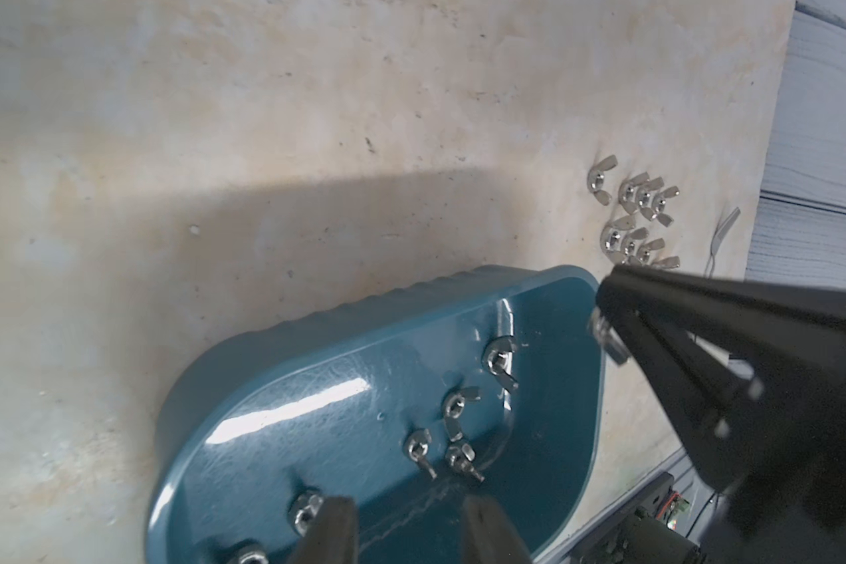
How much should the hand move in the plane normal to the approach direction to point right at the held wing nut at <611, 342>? Shift 8.9 centimetres to the right and 2.5 centimetres down.
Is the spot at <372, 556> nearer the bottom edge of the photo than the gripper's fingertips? Yes.
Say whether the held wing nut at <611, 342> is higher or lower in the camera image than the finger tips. In the camera image, the held wing nut at <611, 342> appears higher than the finger tips.
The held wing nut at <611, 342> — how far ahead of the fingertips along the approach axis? About 8.5 centimetres.
